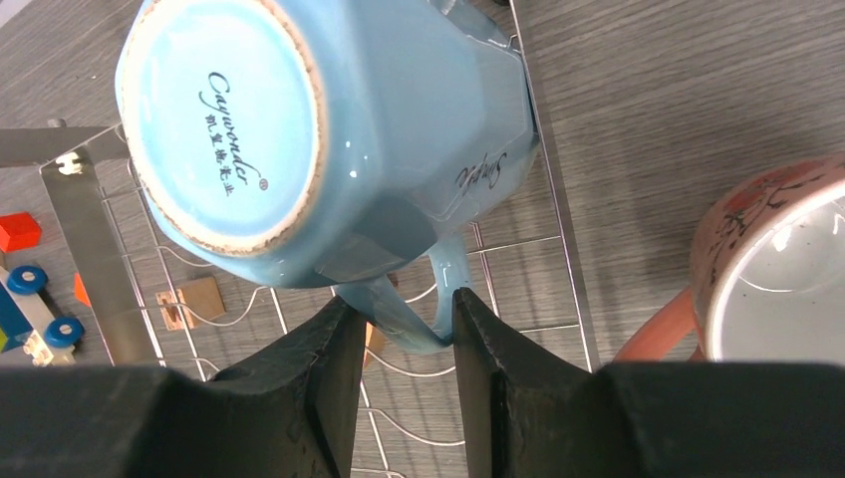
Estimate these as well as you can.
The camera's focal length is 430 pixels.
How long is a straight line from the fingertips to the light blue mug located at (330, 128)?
8.8 centimeters
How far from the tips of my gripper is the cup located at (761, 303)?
15.5 centimeters
